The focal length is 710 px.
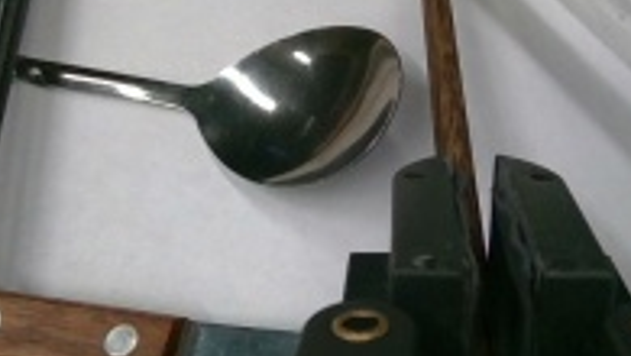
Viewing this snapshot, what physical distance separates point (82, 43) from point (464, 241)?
126mm

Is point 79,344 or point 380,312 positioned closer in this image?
point 380,312

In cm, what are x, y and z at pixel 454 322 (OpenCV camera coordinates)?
(1.5, 1.5, 7.3)

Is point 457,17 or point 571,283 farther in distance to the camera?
point 457,17

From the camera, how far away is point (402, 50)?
0.523 ft

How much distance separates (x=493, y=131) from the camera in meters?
0.15

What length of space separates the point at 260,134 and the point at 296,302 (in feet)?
0.11

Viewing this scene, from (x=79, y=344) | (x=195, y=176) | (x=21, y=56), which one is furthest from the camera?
(x=21, y=56)

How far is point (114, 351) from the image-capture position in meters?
0.13

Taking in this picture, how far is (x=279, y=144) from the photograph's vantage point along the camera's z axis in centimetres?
13.9

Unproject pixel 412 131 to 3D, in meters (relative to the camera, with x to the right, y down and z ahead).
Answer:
(0.021, -0.010, 0.150)

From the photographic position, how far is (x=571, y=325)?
2.78 inches

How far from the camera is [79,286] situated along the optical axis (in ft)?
0.48

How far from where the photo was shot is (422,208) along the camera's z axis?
85 mm

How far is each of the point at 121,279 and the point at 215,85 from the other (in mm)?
45

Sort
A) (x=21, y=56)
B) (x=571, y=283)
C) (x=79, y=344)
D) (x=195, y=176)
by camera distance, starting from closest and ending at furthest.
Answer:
(x=571, y=283) → (x=79, y=344) → (x=195, y=176) → (x=21, y=56)

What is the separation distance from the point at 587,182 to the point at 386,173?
4.1 centimetres

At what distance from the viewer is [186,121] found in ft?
0.52

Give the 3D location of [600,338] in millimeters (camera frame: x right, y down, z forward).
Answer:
(28, 16, 67)

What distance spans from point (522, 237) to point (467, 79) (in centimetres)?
8.1

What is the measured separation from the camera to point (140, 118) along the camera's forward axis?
16.1 centimetres
